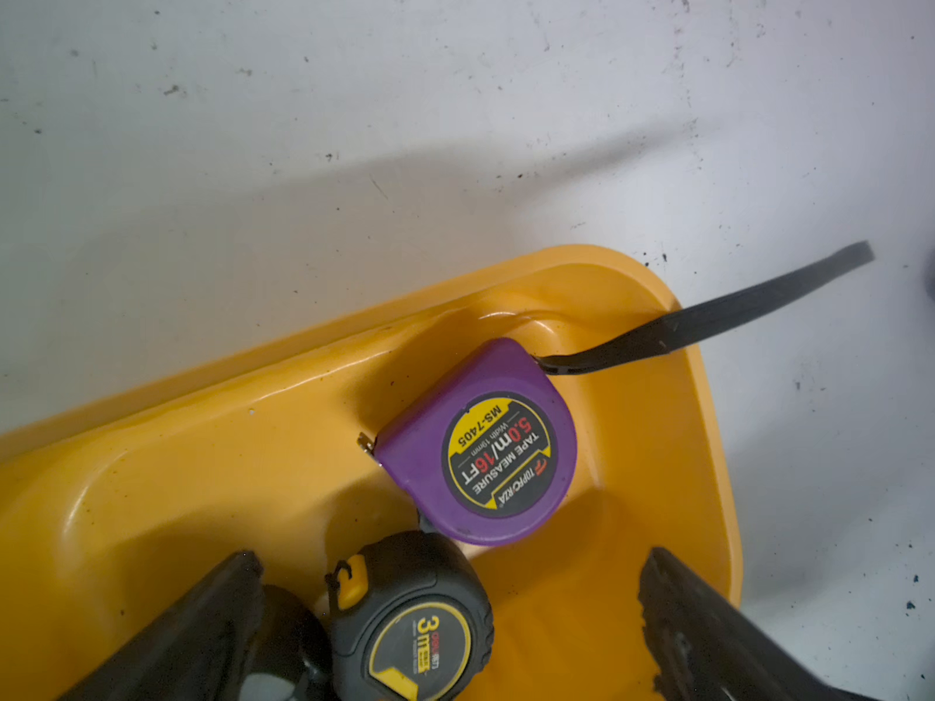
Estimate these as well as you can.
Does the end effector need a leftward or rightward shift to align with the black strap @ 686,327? right
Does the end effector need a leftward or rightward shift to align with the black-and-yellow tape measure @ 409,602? left
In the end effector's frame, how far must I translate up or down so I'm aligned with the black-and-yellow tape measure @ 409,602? down by 5.3cm
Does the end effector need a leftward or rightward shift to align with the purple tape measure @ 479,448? right
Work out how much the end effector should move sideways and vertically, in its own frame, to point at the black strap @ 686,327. right by 7.7cm and up by 3.5cm
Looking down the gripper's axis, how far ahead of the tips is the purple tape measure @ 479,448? about 5.5cm
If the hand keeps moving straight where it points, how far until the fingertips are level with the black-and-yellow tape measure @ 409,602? about 2.5cm
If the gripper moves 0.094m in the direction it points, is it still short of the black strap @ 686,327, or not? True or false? false
